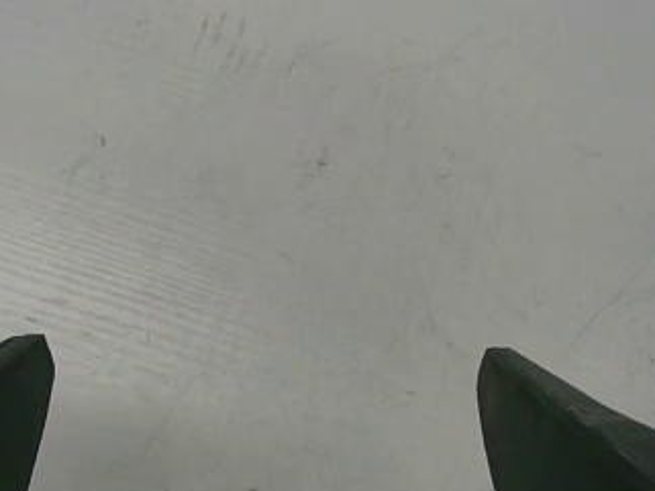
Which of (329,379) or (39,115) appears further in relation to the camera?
(329,379)

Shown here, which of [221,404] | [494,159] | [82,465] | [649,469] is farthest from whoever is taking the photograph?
[494,159]

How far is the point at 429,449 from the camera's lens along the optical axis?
0.357 m

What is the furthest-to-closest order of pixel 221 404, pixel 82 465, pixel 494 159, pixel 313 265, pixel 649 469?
pixel 494 159 > pixel 313 265 > pixel 221 404 > pixel 82 465 > pixel 649 469

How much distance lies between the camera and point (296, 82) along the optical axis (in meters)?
0.360

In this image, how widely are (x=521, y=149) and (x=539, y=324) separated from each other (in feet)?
0.278

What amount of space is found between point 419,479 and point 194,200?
0.157 meters

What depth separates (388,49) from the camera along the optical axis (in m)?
0.378

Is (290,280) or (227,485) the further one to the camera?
(290,280)

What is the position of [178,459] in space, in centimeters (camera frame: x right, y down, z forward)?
(-6.1, 8.7, 32.1)

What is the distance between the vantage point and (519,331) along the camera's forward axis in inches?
14.95

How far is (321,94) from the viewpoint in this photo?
36.4cm

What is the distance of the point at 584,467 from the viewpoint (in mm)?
97

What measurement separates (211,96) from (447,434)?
18.3cm

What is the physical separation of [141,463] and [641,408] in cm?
24.2

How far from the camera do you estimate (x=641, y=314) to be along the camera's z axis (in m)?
0.403

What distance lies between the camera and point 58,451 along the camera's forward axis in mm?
306

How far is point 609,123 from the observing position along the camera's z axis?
41.3 centimetres

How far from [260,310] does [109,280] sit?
6.4 centimetres

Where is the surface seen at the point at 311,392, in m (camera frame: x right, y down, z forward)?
(-0.007, 0.063, 0.343)

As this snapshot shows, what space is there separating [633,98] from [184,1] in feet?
0.760

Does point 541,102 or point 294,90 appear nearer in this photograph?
point 294,90

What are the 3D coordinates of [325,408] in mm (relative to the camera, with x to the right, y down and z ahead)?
(-1, 70, 344)
